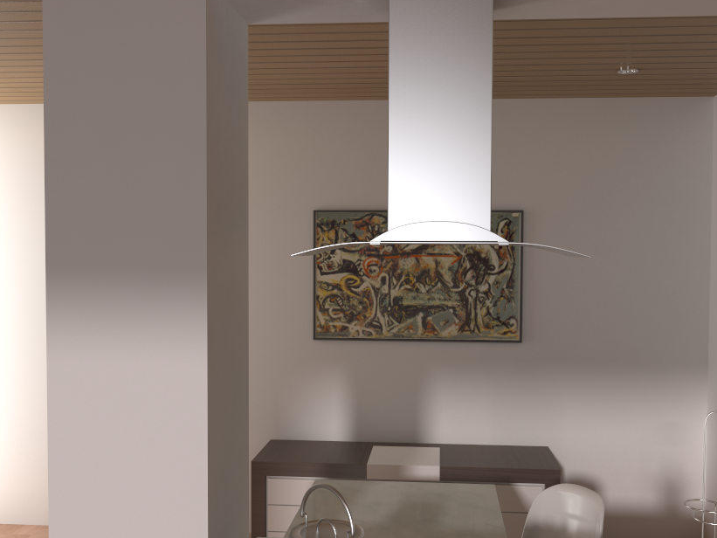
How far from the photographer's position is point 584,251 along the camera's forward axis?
15.2ft

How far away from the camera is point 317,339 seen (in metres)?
4.79

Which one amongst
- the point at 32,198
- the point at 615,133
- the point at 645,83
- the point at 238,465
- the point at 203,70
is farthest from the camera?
the point at 32,198

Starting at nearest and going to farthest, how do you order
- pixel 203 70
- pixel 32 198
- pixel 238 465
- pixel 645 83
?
pixel 203 70, pixel 238 465, pixel 645 83, pixel 32 198

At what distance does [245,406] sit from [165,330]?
1.50 feet

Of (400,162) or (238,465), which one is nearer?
(400,162)

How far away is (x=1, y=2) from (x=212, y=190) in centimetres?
163

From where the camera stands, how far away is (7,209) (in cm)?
501

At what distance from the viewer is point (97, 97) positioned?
1.87 m

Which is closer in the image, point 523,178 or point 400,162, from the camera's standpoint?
point 400,162

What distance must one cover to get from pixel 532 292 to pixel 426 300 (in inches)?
25.2

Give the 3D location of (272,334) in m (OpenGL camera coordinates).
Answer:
(-0.53, -0.41, -4.84)

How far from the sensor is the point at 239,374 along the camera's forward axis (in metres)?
2.16

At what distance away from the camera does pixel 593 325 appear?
463 cm

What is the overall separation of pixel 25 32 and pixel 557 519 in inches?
118

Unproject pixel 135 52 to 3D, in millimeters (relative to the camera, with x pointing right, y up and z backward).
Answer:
(-528, 513, -1862)

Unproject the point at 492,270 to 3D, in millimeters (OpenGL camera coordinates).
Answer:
(815, -8, -4671)

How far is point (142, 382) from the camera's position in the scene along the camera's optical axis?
1879mm

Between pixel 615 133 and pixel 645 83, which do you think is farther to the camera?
pixel 615 133

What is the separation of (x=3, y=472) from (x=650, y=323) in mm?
4184

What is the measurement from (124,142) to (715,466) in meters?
3.93

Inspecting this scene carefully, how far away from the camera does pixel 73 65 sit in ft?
6.16

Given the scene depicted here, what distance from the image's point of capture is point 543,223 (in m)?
4.65
